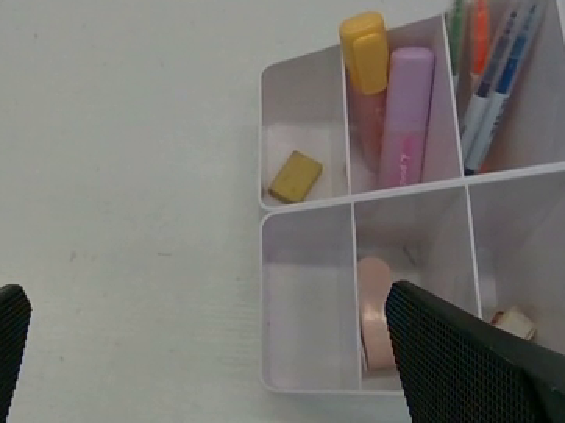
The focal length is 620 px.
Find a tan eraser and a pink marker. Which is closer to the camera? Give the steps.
Tan eraser: at (294, 174), depth ≈ 40.0 cm
Pink marker: at (411, 116), depth ≈ 34.2 cm
Depths: 34.2 < 40.0
Closer: pink marker
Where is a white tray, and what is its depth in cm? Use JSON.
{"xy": [536, 241], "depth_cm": 31.1}
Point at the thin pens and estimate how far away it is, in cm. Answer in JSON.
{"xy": [493, 63], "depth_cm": 31.3}
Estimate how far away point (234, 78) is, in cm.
44.8
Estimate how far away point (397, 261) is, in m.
0.382
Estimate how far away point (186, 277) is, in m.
0.404
